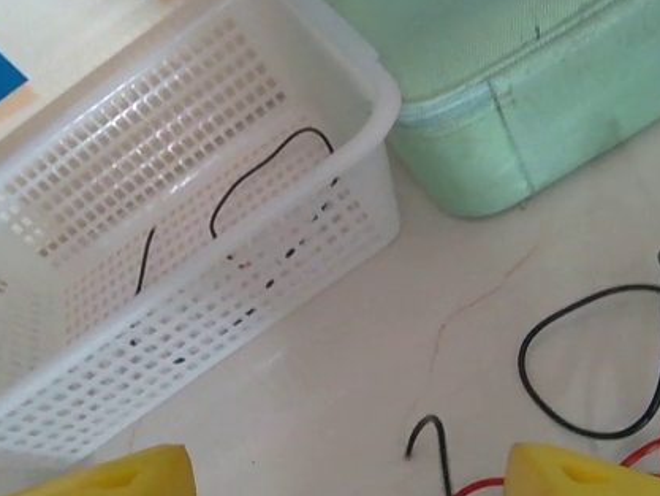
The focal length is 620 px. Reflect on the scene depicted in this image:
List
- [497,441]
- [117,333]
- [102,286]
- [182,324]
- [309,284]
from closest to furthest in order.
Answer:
[497,441], [117,333], [182,324], [309,284], [102,286]

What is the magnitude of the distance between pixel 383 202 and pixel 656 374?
0.159m

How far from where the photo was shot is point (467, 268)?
1.145 ft

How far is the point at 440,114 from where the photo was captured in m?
0.307

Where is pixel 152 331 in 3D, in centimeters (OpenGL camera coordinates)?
(-9.2, -4.4, -32.6)

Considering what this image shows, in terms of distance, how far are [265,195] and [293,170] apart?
0.094ft

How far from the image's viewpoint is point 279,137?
1.665 feet

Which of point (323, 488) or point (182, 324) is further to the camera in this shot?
point (182, 324)

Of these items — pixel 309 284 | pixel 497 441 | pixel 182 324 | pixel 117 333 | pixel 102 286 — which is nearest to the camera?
pixel 497 441

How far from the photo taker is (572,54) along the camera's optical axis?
0.976 feet

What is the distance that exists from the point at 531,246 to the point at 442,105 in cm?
9.4

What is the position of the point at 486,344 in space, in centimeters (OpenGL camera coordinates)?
(8.0, -4.9, -31.6)

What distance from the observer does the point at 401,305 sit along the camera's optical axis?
357mm

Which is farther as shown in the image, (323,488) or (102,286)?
(102,286)

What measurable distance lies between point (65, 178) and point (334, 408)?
0.312m

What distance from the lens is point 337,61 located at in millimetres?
355

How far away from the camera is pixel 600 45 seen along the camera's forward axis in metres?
0.298

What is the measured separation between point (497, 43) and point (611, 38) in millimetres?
54

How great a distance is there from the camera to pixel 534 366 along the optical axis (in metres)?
0.297

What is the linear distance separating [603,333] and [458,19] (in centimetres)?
17.8

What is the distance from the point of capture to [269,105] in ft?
1.691

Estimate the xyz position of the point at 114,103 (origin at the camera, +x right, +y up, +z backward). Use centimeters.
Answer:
(-17.0, 11.3, -49.1)
